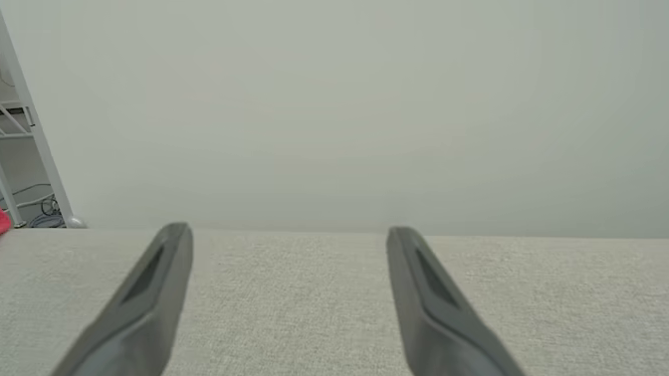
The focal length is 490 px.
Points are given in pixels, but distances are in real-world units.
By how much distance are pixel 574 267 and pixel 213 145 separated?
19.95 inches

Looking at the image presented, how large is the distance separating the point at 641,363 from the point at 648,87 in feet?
1.303

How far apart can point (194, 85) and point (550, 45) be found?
456 mm

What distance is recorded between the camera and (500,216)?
0.685m

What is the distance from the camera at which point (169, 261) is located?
94 mm

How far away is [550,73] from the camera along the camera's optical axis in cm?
59.7

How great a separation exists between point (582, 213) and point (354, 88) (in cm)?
33.2

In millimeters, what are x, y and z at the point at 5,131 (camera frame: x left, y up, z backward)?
(1879, 324, -2573)

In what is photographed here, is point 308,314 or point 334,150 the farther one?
point 334,150

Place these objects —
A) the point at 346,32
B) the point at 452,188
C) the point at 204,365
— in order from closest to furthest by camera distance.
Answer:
1. the point at 204,365
2. the point at 346,32
3. the point at 452,188

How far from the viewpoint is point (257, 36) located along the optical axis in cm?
64.0

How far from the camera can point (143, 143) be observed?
75.3 cm

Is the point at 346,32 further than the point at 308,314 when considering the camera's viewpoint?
Yes

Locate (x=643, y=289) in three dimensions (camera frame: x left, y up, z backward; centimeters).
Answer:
(-21.6, -7.2, -36.7)

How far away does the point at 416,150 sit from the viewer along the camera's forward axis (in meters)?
0.669

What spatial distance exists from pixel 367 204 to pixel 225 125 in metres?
0.238

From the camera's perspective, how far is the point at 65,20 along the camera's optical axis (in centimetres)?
68.6

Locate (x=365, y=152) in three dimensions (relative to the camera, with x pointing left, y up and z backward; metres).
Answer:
(-0.041, 0.048, -0.684)

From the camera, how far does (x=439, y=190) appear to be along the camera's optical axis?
0.687 meters

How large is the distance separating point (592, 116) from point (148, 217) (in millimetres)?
671

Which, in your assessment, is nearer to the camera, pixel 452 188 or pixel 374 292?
pixel 374 292

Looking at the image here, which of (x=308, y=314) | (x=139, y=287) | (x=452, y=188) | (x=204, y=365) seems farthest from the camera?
(x=452, y=188)

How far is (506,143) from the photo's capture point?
643 mm
